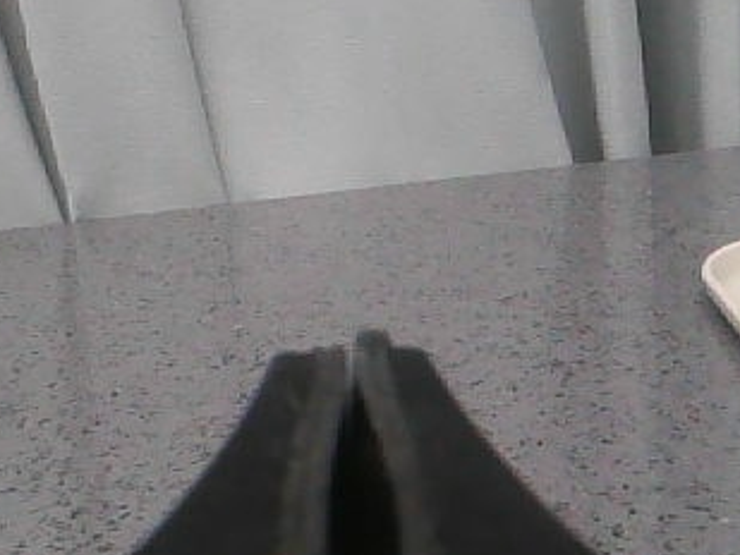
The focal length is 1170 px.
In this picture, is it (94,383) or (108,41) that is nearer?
(94,383)

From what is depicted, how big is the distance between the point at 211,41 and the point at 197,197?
0.087 metres

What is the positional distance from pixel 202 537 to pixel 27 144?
23.00 inches

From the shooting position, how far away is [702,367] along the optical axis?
396 millimetres

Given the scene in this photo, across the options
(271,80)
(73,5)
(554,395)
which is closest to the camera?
(554,395)

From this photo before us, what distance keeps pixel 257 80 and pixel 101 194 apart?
10.7 cm

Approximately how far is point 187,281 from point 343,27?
0.173 meters

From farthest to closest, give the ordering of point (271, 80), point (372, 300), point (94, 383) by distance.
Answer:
point (271, 80) → point (372, 300) → point (94, 383)

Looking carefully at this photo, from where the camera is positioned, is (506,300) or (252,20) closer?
(506,300)

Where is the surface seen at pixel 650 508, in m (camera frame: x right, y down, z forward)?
(0.074, 0.060, 0.322)

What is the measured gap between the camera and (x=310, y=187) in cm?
65.2

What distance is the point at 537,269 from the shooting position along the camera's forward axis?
1.631ft

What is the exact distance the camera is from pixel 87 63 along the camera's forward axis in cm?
61.0

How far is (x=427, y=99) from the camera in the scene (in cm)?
62.8

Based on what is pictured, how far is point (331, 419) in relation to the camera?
0.105 metres

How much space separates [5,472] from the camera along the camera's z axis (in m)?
0.386

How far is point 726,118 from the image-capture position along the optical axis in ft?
2.141

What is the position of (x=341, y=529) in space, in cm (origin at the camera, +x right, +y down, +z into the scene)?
(-0.3, 2.2, 10.5)

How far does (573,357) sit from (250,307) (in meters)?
0.147

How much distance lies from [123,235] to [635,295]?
282 mm

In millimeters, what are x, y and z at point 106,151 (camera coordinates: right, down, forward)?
(-143, -68, 633)

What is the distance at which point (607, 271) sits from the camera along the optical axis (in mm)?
487

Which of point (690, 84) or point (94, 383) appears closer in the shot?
point (94, 383)
